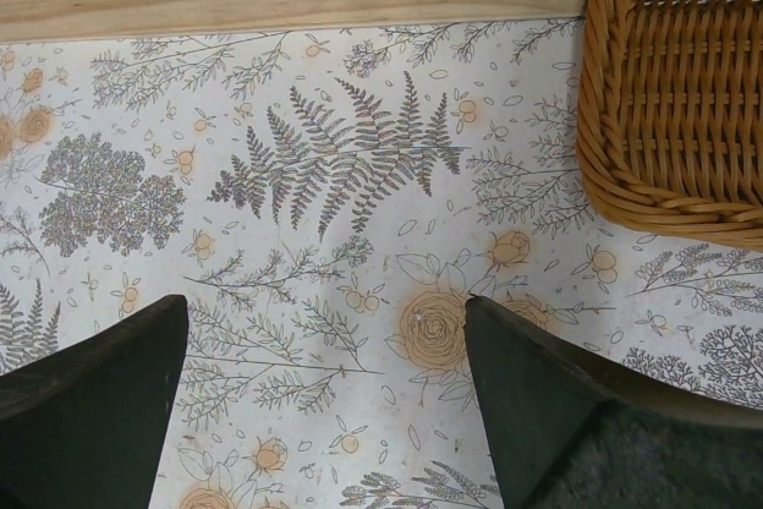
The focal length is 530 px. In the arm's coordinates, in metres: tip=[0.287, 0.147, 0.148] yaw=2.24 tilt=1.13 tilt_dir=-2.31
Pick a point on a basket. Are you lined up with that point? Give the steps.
Basket: at (709, 99)
Where the gripper would land if it went straight down: (413, 332)
Error right in the image ≈ 0.147 m
Error up in the image ≈ 0.107 m
Image right, in the arm's axes = (cos(yaw), sin(yaw)) = (cos(2.24), sin(2.24)) = (-0.620, 0.784)
Image up, in the arm's axes = (-sin(yaw), cos(yaw)) = (-0.784, -0.620)
Move = error right × image right + error up × image up = 0.147 × (-0.620, 0.784) + 0.107 × (-0.784, -0.620) = (-0.175, 0.049) m
Target = tip + move = (0.287, 0.147) + (-0.175, 0.049) = (0.112, 0.196) m
Distance to move = √((-0.175)² + 0.049²) = 0.182 m
Lined up (within 0.02 m)? 0.182 ≥ 0.02, so no
